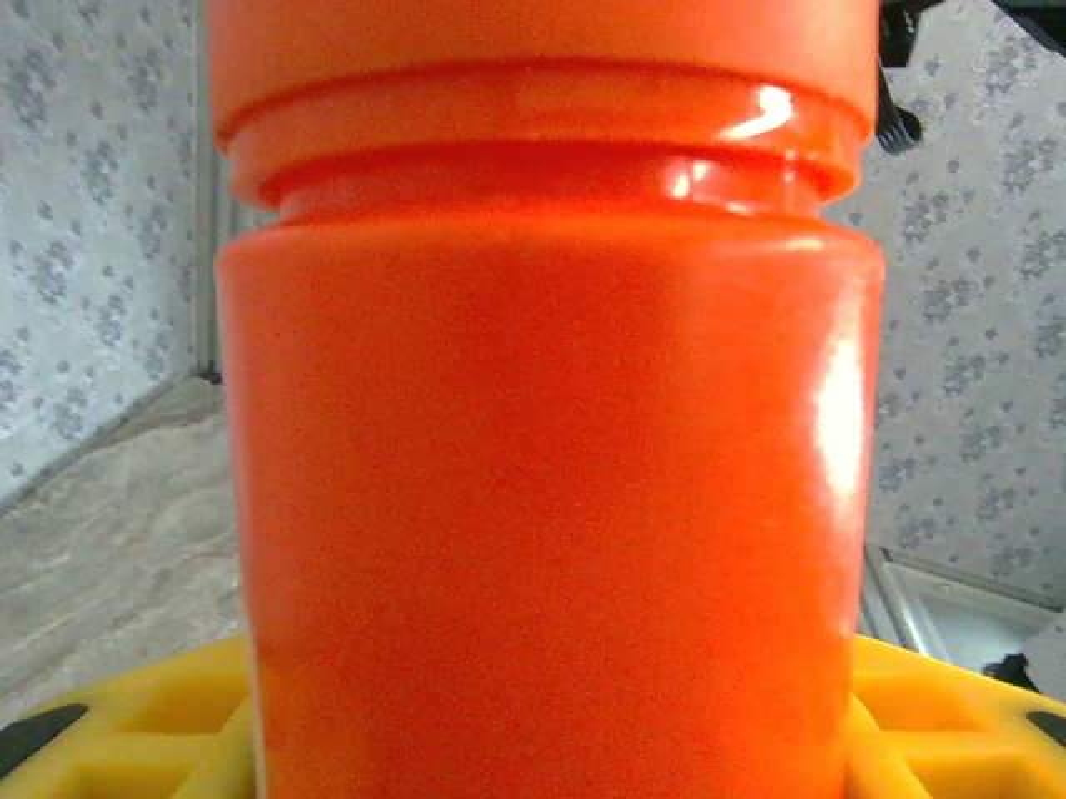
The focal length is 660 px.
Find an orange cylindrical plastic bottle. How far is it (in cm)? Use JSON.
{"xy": [550, 323], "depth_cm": 4.4}
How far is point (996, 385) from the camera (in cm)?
65.8
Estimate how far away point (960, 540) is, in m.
0.745
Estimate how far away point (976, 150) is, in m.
0.565
